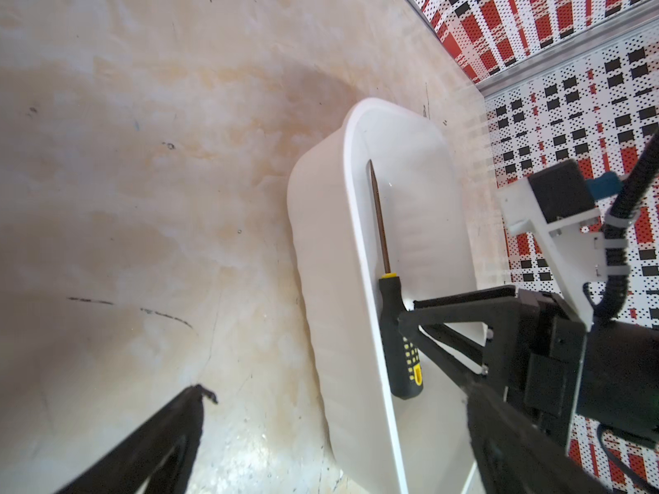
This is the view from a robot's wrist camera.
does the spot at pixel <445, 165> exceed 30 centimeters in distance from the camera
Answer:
No.
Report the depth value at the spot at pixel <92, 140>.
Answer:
Around 12.5 centimeters.
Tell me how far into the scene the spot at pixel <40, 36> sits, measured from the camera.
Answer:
Around 11.8 centimeters.
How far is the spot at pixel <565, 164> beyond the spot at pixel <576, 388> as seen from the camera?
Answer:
Around 2.8 centimeters.
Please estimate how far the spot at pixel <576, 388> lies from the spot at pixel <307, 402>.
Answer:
Around 15.0 centimeters.
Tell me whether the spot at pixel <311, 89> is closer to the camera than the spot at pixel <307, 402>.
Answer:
No.
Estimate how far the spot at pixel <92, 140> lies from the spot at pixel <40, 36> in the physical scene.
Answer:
Around 4.3 centimeters.
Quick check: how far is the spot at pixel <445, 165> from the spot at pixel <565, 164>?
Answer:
Around 8.5 centimeters.
